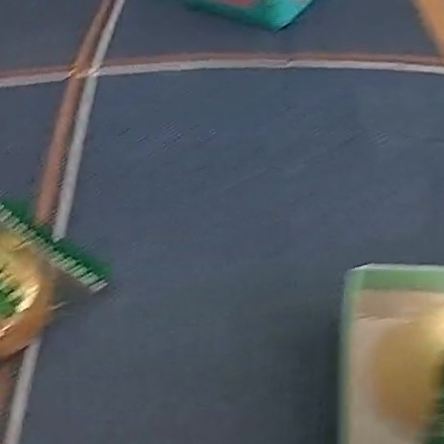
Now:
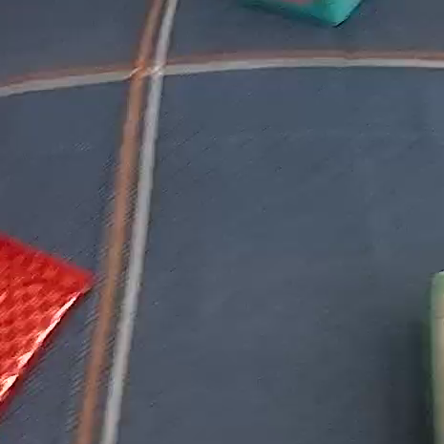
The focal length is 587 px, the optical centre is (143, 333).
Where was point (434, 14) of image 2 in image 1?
[381, 18]
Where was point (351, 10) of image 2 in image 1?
[296, 13]
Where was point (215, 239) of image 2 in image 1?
[132, 235]
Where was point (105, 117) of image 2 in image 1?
[38, 116]
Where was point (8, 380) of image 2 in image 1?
out of view
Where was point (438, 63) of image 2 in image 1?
[379, 64]
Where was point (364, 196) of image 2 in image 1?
[288, 194]
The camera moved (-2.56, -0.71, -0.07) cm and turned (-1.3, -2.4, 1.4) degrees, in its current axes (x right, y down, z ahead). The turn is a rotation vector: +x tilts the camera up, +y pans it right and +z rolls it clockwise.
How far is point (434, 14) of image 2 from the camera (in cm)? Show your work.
Same point in image 1: (381, 18)
Lens distortion: too large to triangulate
Depth by eye ≈ 28.5 cm
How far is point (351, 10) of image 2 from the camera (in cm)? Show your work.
Same point in image 1: (296, 13)
Lens distortion: too large to triangulate
Depth by eye ≈ 29.2 cm
